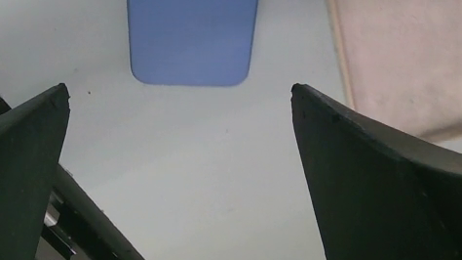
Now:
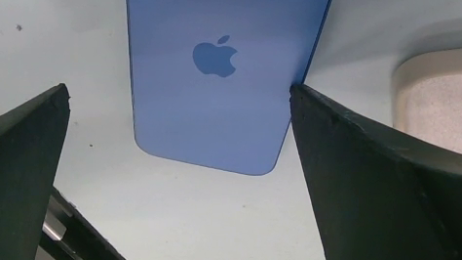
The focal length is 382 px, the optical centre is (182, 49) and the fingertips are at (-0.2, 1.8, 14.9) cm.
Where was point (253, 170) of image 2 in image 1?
[231, 79]
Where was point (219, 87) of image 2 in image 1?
out of view
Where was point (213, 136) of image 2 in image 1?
[197, 48]
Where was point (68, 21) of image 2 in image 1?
out of view
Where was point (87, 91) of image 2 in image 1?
[87, 31]
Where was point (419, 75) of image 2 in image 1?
out of view
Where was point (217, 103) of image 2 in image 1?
[198, 13]
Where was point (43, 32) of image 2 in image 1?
out of view
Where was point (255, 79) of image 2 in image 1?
out of view
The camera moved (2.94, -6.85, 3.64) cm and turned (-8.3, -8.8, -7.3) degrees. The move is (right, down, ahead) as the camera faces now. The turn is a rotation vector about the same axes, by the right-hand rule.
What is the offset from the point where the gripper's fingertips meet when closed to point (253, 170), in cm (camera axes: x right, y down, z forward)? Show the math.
Match in image 1: (231, 79)
Lens distortion: small
Without the rotation = (231, 79) rotated by (8.3, 8.8, 7.3) degrees = (291, 34)
Parallax in y = 34 - 170 = -136 px
Pixels from centre = 34 - 49 = -15 px
Depth = (focal length * move down - pixels from centre * move ahead) / parallax = (382 * (-6.85) - (-15) * 3.64) / (-136) = (-2616.7 - (-54.6)) / (-136) = -2562.1 / (-136) = 18.8 cm
Right of the camera = (x - centre x) * depth / focal length = (253 - 182) * 18.8 / 382 = 3.5 cm
Down from the camera = (y - centre y) * depth / focal length = (170 - 49) * 18.8 / 382 = 6.0 cm
Offset = (right, down, depth) - fingertips = (3.5, 6.0, 18.8) - (-0.2, 1.8, 14.9) = (3.7, 4.2, 3.9) cm
Is that point where the fingertips would close? no
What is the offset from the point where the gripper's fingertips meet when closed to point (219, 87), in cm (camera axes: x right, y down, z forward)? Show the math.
Match in image 1: out of view, so can't triangulate
Depth by eye ≈ 15.9 cm
Right of the camera = (x - centre x) * depth / focal length = (219 - 182) * 15.9 / 382 = 1.5 cm
Down from the camera = (y - centre y) * depth / focal length = (87 - 49) * 15.9 / 382 = 1.6 cm
Offset = (right, down, depth) - fingertips = (1.5, 1.6, 15.9) - (-0.2, 1.8, 14.9) = (1.7, -0.2, 1.0) cm
Is that point where the fingertips would close? maybe
